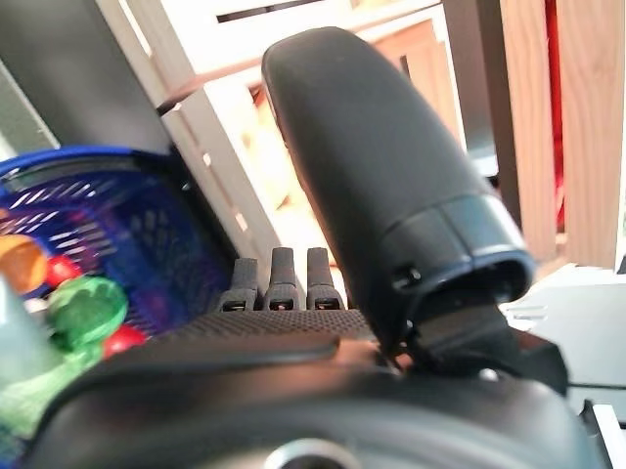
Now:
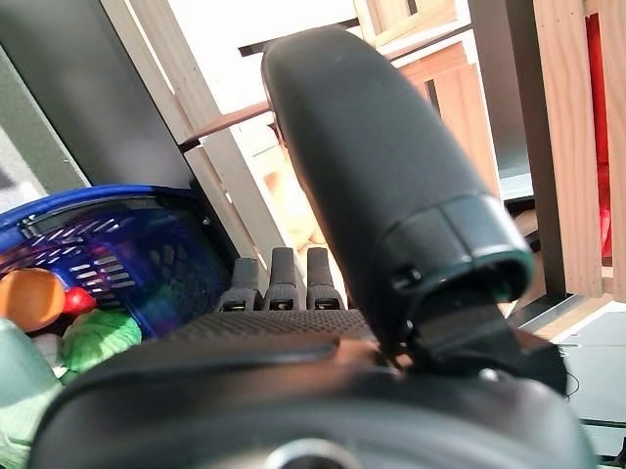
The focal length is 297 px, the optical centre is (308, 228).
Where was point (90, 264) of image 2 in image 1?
[71, 232]
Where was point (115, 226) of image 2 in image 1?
[93, 192]
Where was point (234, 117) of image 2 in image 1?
[209, 77]
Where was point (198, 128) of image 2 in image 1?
[174, 89]
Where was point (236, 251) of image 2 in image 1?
[214, 213]
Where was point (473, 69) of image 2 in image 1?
[443, 46]
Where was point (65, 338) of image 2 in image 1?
[49, 304]
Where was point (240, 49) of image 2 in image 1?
[217, 17]
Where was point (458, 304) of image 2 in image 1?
on the gripper
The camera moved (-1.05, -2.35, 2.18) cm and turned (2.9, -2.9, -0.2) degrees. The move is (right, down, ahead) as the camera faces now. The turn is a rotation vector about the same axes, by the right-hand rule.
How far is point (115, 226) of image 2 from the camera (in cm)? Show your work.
In image 1: (93, 192)
Lens distortion: small
With the camera's turn undone = (93, 192) rotated by (-2.9, 2.9, 0.2) degrees = (116, 207)
Disparity in y = 207 − 226 = -19 px
Pixels from centre = 207 − 228 = -21 px
Depth = (focal length × move down − pixels from centre × move ahead) / disparity = (297 × (-2.35) − (-21) × 2.18) / (-19) = (-697.95 − (-45.78)) / (-19) = -652.17 / (-19) = 34.3 cm
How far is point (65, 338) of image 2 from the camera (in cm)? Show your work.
In image 1: (49, 304)
Lens distortion: small
With the camera's turn undone = (49, 304) rotated by (-2.9, 2.9, 0.2) degrees = (71, 316)
Disparity in y = 316 − 338 = -22 px
Pixels from centre = 316 − 228 = 88 px
Depth = (focal length × move down − pixels from centre × move ahead) / disparity = (297 × (-2.35) − 88 × 2.18) / (-22) = (-697.95 − 191.84) / (-22) = -889.79 / (-22) = 40.4 cm
